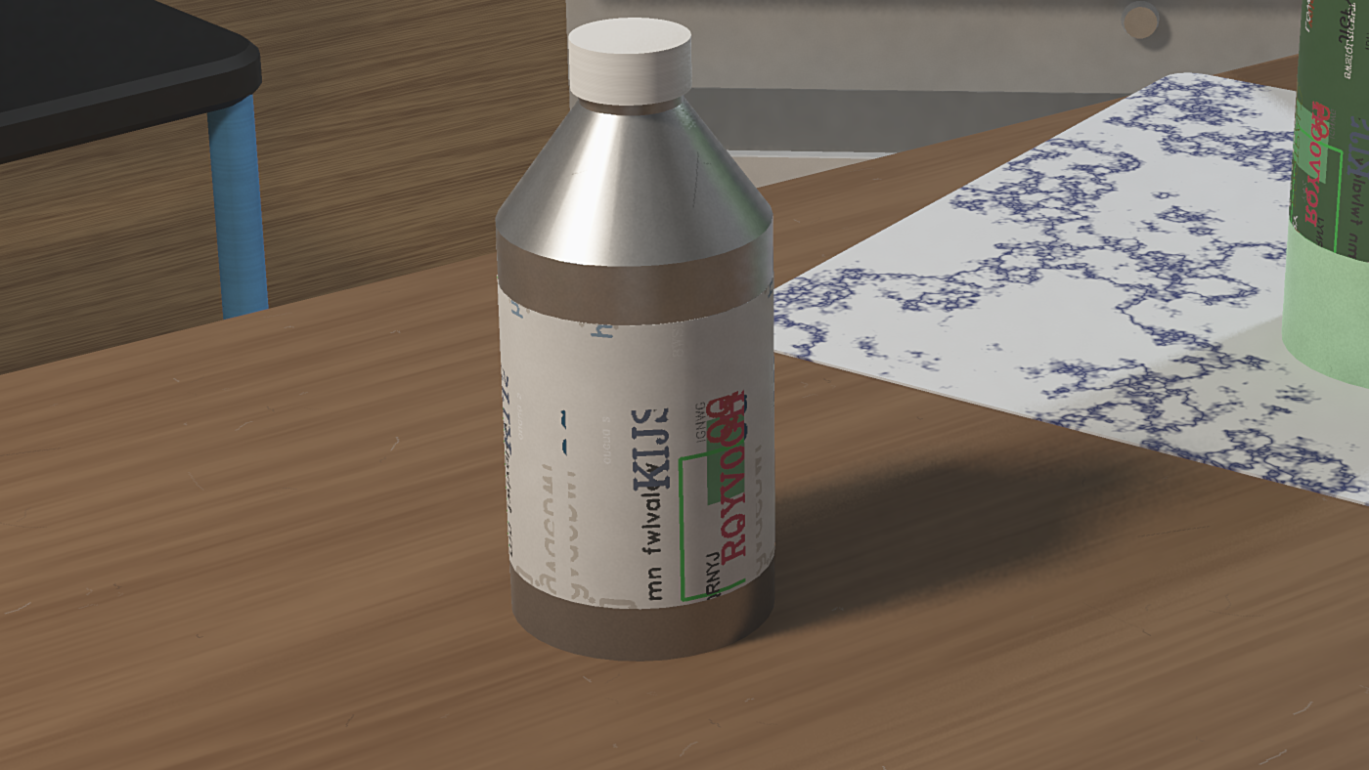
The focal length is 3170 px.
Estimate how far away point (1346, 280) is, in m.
0.947
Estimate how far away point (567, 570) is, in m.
0.800
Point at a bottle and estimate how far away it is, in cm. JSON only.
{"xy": [638, 366], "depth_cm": 77.3}
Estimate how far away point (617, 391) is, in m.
0.776
